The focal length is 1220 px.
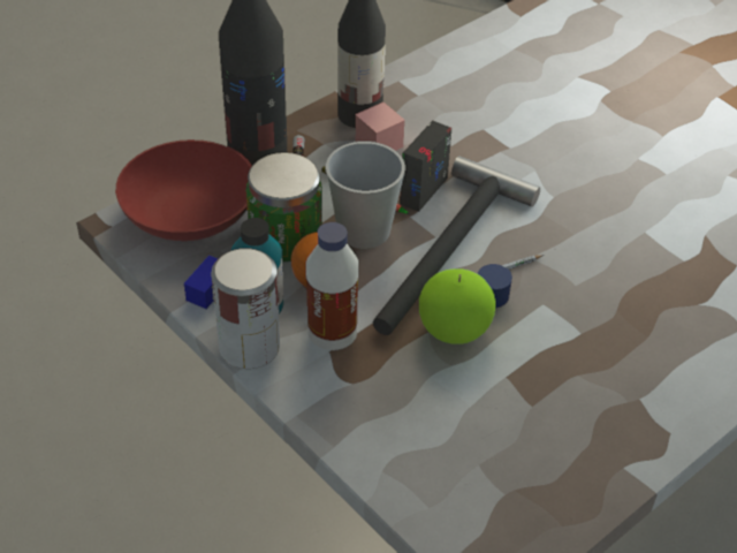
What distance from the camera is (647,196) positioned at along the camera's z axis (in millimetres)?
1515

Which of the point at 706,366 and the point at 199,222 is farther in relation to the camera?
the point at 199,222

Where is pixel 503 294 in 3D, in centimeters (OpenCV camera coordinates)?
(15.1, 2.0, 136.4)

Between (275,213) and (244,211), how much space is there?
2.97 inches

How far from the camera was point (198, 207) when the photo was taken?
1.478m

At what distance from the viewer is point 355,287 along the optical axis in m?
1.279

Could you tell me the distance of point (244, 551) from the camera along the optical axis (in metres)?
2.117

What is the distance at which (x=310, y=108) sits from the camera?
63.96 inches

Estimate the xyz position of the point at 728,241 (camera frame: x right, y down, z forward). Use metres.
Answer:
(0.430, -0.042, 1.461)

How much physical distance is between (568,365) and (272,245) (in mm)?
344

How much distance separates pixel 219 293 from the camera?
1232 millimetres

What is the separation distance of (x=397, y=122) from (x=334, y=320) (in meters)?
0.349

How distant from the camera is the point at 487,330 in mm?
1353

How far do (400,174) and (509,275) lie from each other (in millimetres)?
171

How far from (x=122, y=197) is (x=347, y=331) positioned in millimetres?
335

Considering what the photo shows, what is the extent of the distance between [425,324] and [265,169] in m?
0.257

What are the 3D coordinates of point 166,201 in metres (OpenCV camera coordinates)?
(-0.246, -0.092, 1.485)

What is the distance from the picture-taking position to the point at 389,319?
1.329 m

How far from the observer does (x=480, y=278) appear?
131.5 cm
